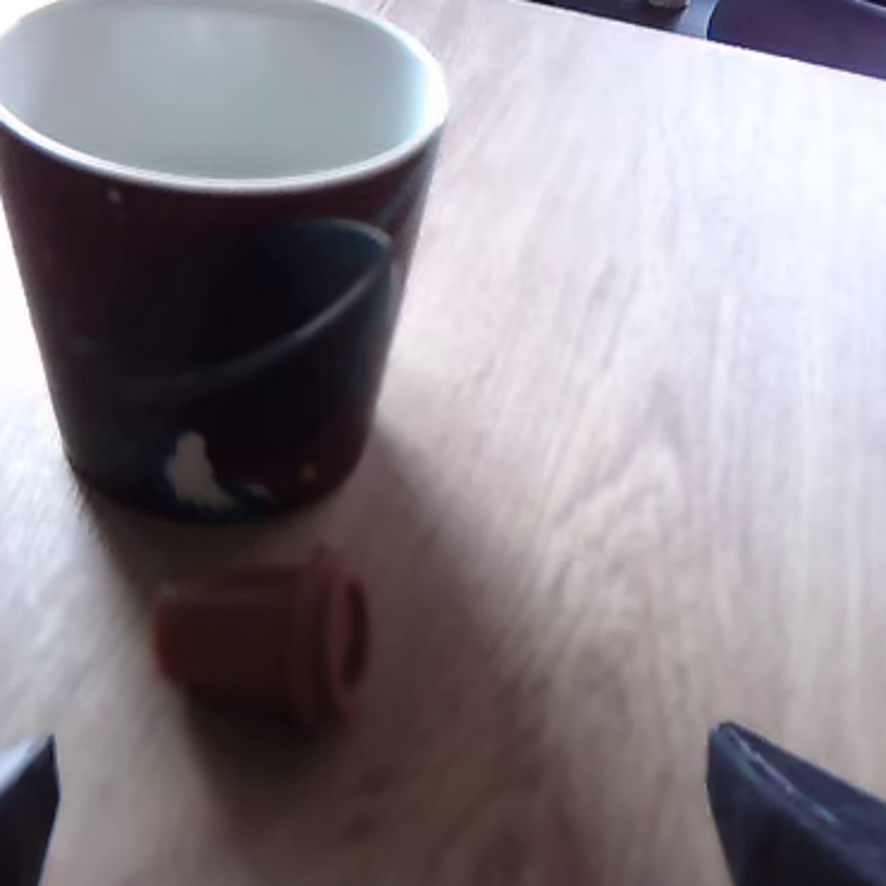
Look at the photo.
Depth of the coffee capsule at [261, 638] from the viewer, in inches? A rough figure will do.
Approx. 7 in
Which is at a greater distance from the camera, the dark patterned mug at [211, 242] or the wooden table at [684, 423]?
The wooden table
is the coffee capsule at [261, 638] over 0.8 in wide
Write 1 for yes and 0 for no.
1
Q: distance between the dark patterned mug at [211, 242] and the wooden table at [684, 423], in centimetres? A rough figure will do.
Approx. 14 cm
